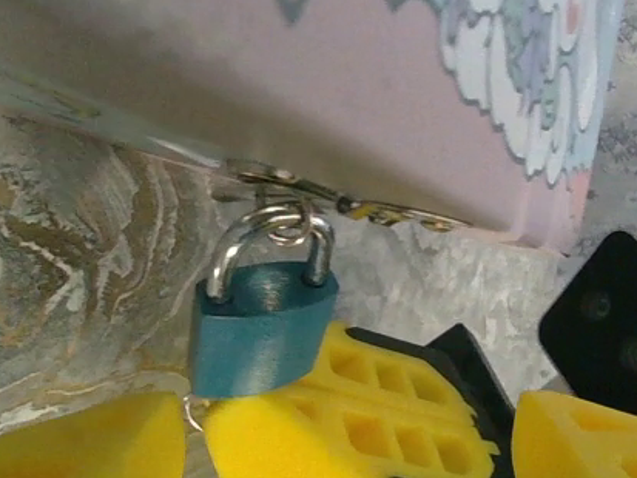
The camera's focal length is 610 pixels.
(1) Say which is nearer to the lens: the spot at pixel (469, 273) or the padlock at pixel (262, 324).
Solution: the padlock at pixel (262, 324)
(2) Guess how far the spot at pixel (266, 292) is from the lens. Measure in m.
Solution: ~0.112 metres
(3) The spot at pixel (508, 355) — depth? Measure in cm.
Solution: ~46.6 centimetres
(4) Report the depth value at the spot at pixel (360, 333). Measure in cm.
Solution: ~15.6 centimetres
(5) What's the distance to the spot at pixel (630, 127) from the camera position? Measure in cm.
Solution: ~61.3 centimetres
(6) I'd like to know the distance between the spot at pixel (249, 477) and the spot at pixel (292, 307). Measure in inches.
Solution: ~1.5 inches
